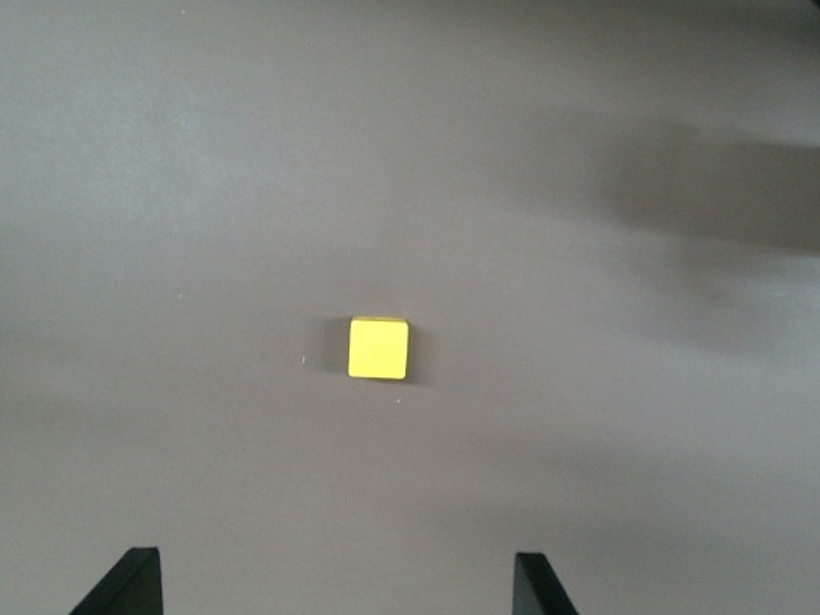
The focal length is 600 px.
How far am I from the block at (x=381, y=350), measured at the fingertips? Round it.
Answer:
Roughly 36 cm.
